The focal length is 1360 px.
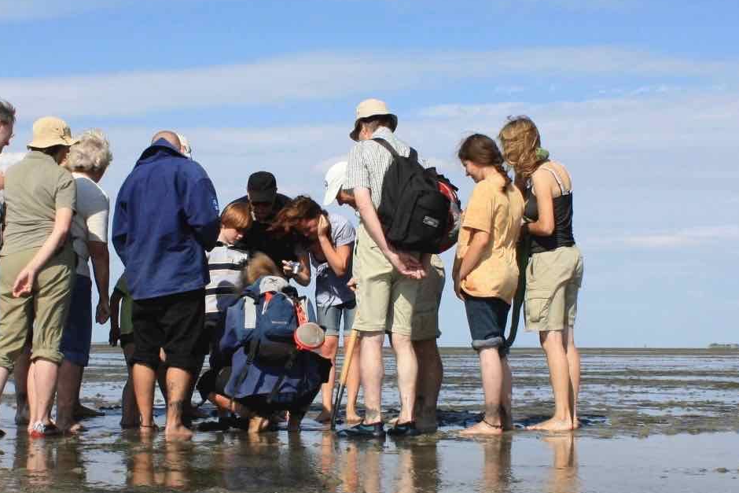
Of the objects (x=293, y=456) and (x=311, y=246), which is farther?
(x=311, y=246)

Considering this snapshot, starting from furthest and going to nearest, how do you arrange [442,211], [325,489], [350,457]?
[442,211], [350,457], [325,489]

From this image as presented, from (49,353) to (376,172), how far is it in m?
2.48

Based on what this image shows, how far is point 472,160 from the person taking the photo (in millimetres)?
9517

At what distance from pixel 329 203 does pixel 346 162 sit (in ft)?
1.42

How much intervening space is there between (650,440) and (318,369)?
2.33 meters

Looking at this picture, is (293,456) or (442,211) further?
(442,211)

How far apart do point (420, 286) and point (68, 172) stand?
8.44 feet

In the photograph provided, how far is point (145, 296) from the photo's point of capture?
884 centimetres

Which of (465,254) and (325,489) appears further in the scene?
(465,254)

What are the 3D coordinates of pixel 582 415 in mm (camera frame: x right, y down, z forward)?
(1812, 1440, 11626)

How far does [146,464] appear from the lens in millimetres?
7197

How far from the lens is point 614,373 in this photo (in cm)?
2517

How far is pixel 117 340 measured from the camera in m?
9.70

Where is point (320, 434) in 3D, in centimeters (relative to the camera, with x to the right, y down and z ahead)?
(-35, 133, 959)

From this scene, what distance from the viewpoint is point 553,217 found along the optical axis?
939 centimetres

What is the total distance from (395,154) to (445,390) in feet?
27.7

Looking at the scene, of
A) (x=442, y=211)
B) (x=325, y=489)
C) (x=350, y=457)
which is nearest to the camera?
(x=325, y=489)

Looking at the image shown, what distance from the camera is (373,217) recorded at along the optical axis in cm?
904

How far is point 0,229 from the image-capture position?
29.8 feet

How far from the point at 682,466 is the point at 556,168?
2620mm

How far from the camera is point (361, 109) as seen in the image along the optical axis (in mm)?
9425

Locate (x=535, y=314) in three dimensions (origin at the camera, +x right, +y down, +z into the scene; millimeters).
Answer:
(1153, 472, 9502)
